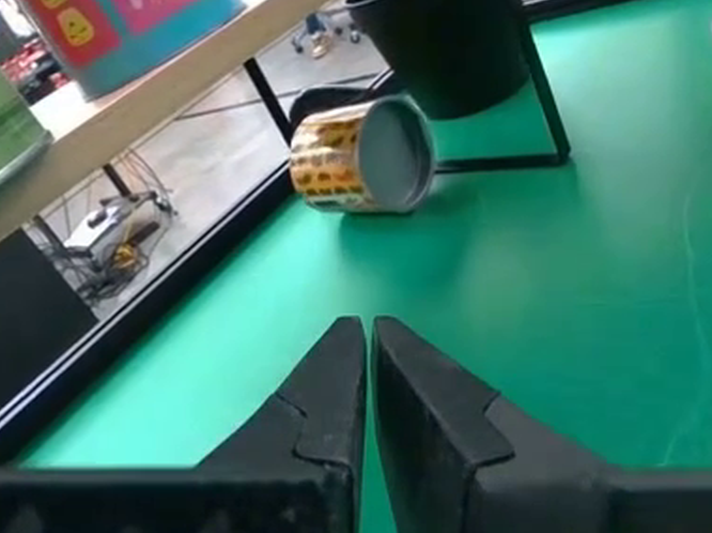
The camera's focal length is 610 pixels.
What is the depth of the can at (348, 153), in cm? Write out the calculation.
Real size ≈ 8.4 cm
Opposite edges: (292, 153), (434, 153)
Size in the image = 434 − 292 = 142 px
Distance from the camera = focal length × real size ÷ size in the image = 610 × 8.4 ÷ 142 = 36.1 cm
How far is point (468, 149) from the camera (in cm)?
37.2
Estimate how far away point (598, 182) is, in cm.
28.0
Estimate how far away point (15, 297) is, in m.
2.293
